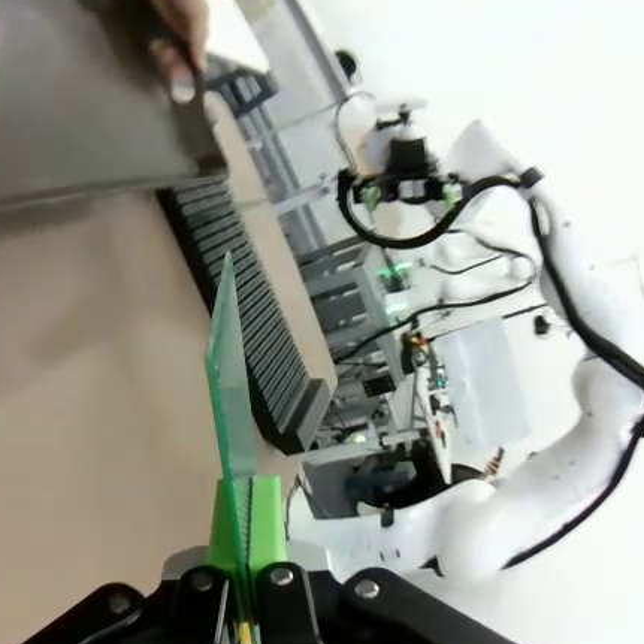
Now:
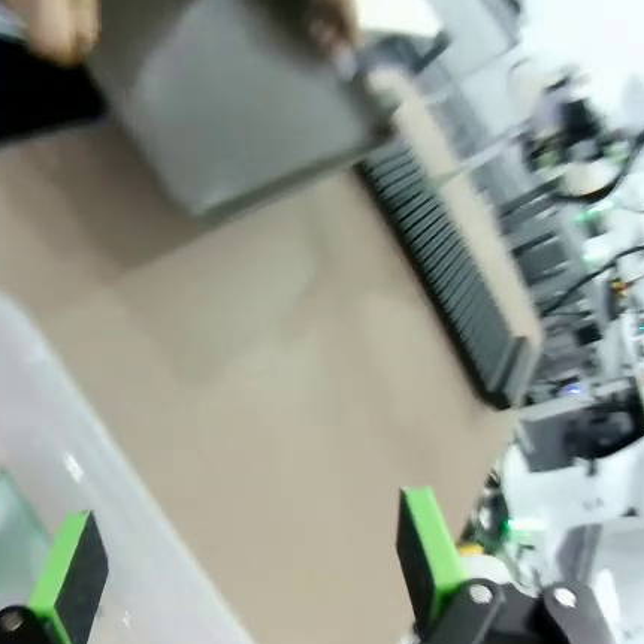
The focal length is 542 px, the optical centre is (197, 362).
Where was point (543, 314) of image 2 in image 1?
[335, 362]
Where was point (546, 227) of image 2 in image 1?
[346, 279]
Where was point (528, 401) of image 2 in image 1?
[314, 445]
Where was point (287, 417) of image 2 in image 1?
[38, 449]
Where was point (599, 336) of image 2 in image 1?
[392, 388]
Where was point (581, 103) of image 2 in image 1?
[418, 142]
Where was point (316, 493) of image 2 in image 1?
[70, 543]
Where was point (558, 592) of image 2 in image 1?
on the gripper
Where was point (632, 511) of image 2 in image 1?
[433, 564]
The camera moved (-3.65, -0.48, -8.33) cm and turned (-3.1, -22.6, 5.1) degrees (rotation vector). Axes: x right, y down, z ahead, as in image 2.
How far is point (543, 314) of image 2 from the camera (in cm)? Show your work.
Match in image 1: (335, 362)
Lens distortion: too large to triangulate
Depth by eye ≈ 225.8 cm
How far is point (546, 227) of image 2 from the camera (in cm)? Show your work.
Match in image 1: (346, 279)
Lens distortion: too large to triangulate
Depth by eye ≈ 204.9 cm
